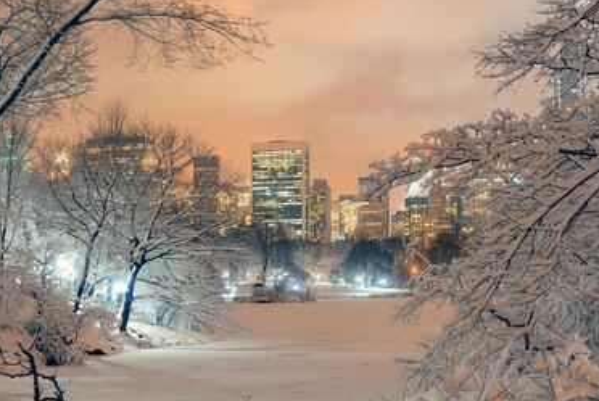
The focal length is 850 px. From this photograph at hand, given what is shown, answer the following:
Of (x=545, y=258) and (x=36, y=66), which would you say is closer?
(x=545, y=258)

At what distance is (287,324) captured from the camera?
45.2 m

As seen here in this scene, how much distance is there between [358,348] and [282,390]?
36.6 feet

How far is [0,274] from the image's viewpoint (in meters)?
21.6

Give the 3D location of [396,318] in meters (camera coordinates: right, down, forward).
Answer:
(0.91, 1.10, 7.92)

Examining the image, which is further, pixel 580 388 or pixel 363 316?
pixel 363 316

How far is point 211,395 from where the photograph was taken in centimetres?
1802

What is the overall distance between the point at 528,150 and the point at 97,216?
31.3 metres

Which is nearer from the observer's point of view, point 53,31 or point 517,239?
point 517,239

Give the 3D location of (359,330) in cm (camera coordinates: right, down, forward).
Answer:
(276, 596, 3874)

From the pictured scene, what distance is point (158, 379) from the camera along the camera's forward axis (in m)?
21.8

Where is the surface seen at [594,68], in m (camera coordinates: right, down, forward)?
(2.59, -1.15, 7.58)

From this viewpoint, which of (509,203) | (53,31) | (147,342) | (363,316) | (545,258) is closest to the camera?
(545,258)

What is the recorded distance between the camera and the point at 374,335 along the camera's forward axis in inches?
1400

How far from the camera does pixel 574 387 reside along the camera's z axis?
4565 mm

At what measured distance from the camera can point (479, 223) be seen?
9783 mm

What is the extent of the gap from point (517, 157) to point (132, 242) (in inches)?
1238

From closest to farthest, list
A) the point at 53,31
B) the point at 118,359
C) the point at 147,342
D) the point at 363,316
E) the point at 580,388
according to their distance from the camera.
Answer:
the point at 580,388
the point at 53,31
the point at 118,359
the point at 147,342
the point at 363,316

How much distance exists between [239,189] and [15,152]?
15358mm

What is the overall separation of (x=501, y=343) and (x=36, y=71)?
313 inches

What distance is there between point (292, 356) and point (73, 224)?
1452cm

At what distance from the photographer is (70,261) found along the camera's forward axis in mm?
38792

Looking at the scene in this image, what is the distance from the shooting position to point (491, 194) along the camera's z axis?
8518mm
